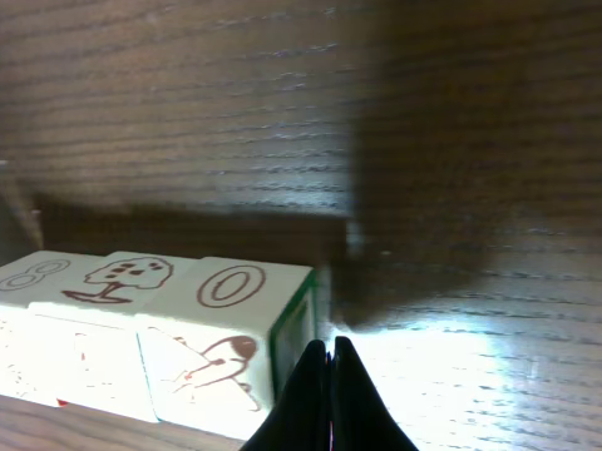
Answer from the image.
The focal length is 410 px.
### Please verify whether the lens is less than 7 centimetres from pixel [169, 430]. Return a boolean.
False

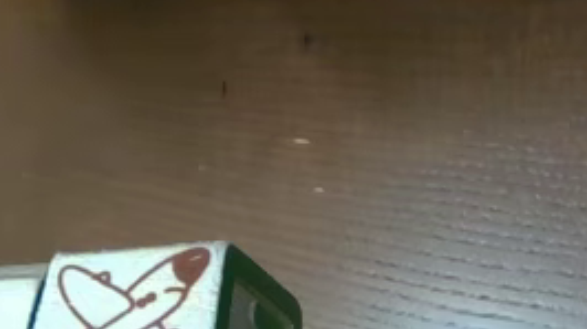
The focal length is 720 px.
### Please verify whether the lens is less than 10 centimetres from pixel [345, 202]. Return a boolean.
False

